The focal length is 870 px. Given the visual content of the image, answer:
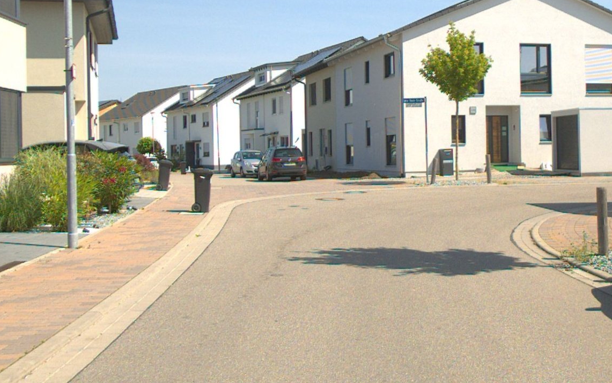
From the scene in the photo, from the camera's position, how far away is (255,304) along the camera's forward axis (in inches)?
343

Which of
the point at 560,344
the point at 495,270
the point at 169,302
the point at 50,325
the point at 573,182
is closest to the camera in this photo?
the point at 560,344

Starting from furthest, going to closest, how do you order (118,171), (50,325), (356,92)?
(356,92) → (118,171) → (50,325)

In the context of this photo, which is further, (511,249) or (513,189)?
(513,189)

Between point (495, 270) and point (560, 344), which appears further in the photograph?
point (495, 270)

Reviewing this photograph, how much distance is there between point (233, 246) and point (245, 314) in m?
5.54

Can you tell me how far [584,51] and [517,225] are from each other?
81.9 feet

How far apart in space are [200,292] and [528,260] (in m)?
4.95

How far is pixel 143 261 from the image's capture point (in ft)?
38.4

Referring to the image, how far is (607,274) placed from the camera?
10482 mm

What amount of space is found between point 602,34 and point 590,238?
28.2 meters

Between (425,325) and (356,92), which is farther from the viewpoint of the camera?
(356,92)

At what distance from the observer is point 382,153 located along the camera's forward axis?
4059 centimetres

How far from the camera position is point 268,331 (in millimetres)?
7435

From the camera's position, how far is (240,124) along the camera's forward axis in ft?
247

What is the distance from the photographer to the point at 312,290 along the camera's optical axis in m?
9.42

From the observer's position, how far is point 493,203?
2259 cm

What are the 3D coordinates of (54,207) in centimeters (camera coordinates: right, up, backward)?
(-429, -25, -1526)

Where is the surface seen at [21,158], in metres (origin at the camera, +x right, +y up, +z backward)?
(-6.33, 0.71, -19.83)

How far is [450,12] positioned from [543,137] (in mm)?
8658

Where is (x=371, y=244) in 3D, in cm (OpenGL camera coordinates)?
(106, -80, -1395)

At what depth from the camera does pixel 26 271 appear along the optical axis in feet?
36.0

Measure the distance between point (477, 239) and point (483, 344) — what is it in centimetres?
786
